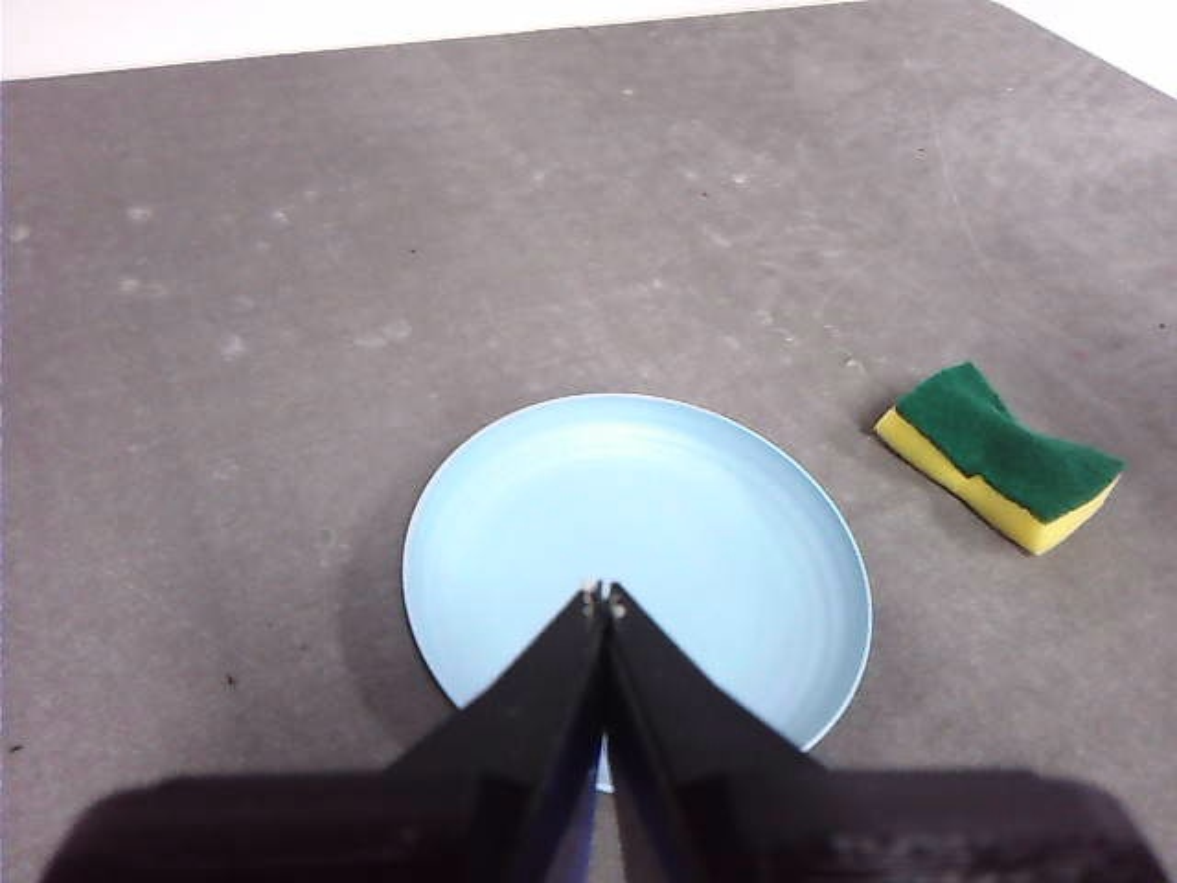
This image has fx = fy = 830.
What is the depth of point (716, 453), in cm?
42.9
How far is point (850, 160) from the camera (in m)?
0.703
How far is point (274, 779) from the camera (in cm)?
5.8
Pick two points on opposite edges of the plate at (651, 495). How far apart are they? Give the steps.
Physical size ≈ 20.6 cm
Opposite edges: (406, 532), (868, 590)
Size in the image = √((868 − 406)² + (590 − 532)²) = 466 px
